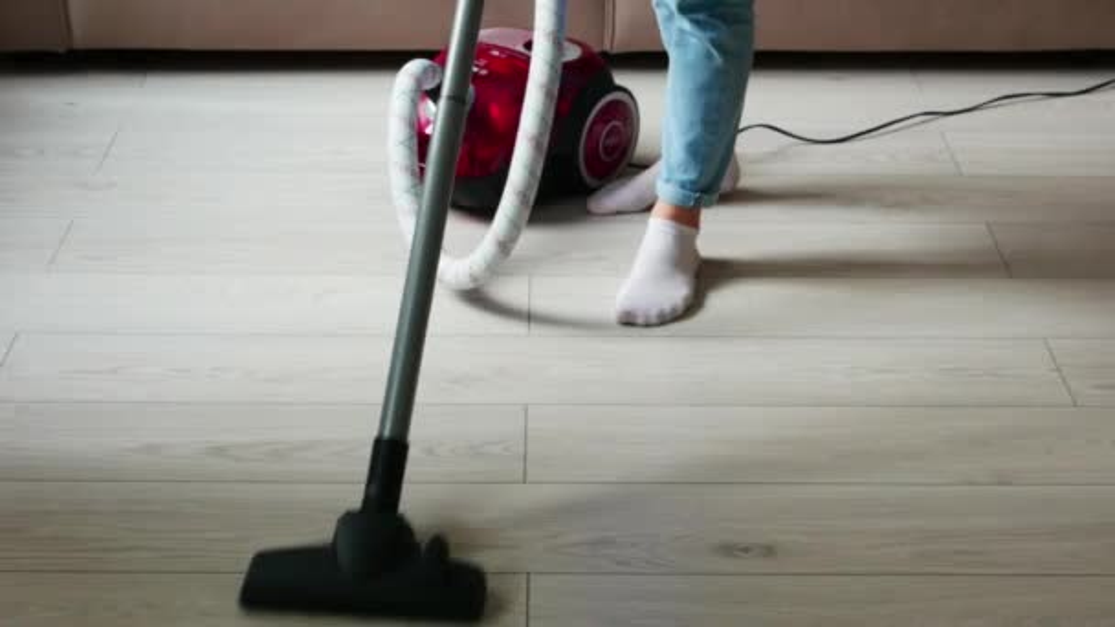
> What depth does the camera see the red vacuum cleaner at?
3.38 metres
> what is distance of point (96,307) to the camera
3.25 metres
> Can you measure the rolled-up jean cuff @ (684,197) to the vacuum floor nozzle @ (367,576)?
0.85 metres
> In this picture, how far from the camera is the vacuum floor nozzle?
2.67 metres
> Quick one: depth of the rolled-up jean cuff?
3.27 metres
